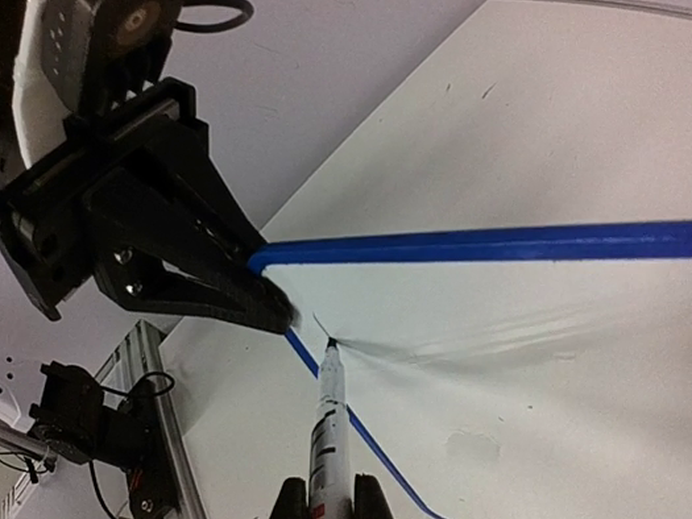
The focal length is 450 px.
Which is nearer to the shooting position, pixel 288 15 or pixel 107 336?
pixel 288 15

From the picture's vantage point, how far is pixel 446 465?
0.178m

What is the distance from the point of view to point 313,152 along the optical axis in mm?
595

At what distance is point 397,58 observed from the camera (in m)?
0.586

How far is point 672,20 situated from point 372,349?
0.498m

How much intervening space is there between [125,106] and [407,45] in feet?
1.705

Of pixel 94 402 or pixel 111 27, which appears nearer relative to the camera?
pixel 111 27

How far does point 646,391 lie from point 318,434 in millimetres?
83

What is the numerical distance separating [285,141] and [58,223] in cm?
46.7

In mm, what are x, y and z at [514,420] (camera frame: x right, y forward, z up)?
(52, 128, -50)

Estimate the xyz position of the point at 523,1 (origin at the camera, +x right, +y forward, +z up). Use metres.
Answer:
(0.249, 0.530, 0.357)

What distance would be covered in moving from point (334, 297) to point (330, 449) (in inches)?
1.83

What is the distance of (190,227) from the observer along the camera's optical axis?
0.141 m

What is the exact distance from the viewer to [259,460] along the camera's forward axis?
37.6 cm

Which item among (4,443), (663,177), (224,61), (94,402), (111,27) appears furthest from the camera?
(4,443)

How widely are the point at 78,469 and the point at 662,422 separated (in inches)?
27.73

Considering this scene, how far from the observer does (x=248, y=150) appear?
1.827ft

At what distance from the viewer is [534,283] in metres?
0.089

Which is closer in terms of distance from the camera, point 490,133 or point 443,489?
point 443,489

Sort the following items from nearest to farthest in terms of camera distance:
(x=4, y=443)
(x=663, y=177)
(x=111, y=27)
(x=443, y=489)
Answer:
(x=111, y=27), (x=443, y=489), (x=663, y=177), (x=4, y=443)

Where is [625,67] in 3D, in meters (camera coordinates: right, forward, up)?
(0.280, 0.369, 0.191)

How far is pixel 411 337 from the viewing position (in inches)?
4.94

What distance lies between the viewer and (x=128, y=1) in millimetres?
87
